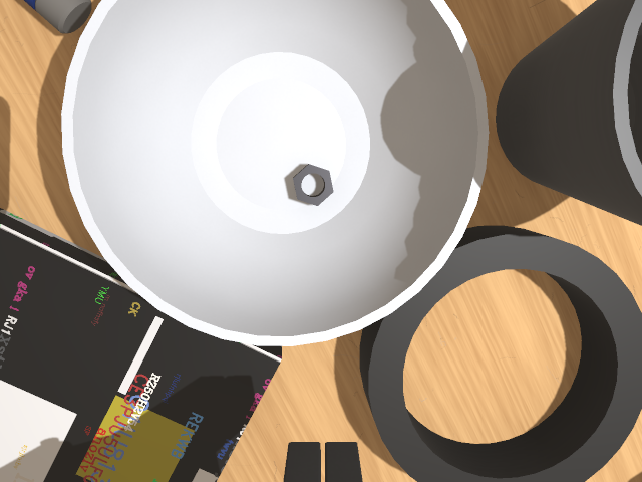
Give the depth of the nut @ column 322, row 194 relative to the camera. Answer in a sentence.
From the look of it, the nut @ column 322, row 194 is 19.0cm from the camera.
Give the depth of the surface at column 468, row 406 relative to the camera. Answer in a sentence.
From the look of it, the surface at column 468, row 406 is 21.7cm from the camera.
Give the depth of the bowl @ column 233, row 141 relative to the camera. Answer in a sentence.
From the look of it, the bowl @ column 233, row 141 is 19.2cm from the camera.
Give the depth of the surface at column 220, row 216 relative to the camera. Answer in a sentence.
From the look of it, the surface at column 220, row 216 is 19.4cm from the camera.
Give the depth of the surface at column 600, row 452 relative to the camera. Answer in a sentence.
From the look of it, the surface at column 600, row 452 is 19.7cm from the camera.
